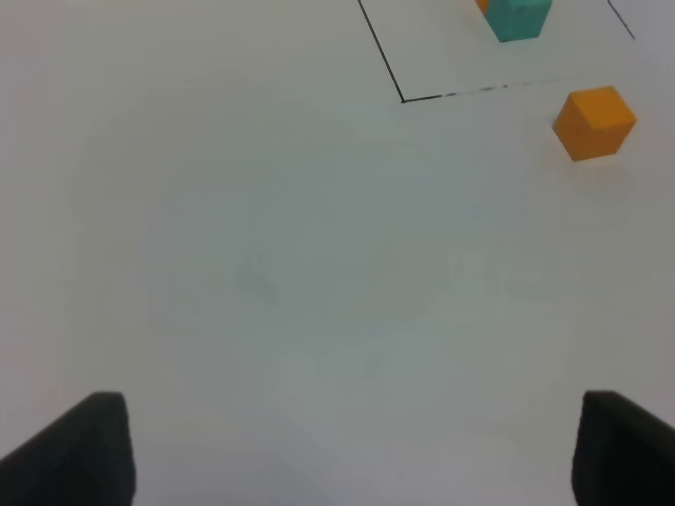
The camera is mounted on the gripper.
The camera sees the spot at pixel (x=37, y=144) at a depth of 0.470 m.
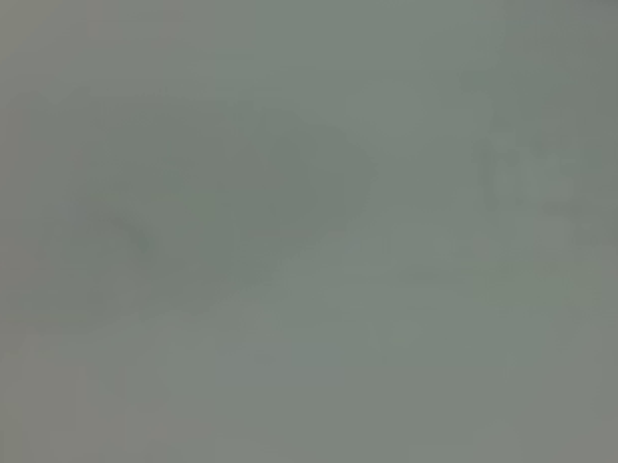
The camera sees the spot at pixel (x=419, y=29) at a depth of 0.473 m.
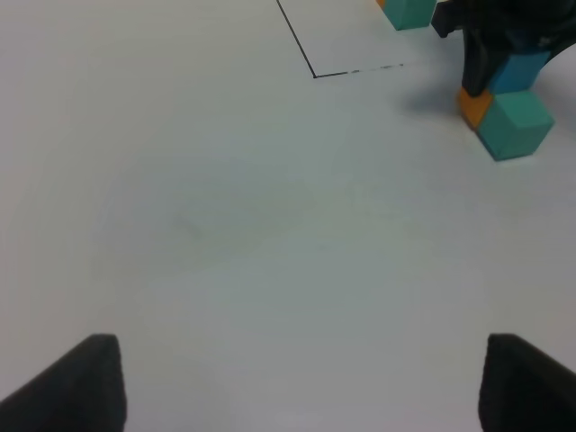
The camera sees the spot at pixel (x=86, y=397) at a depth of 0.094 m.
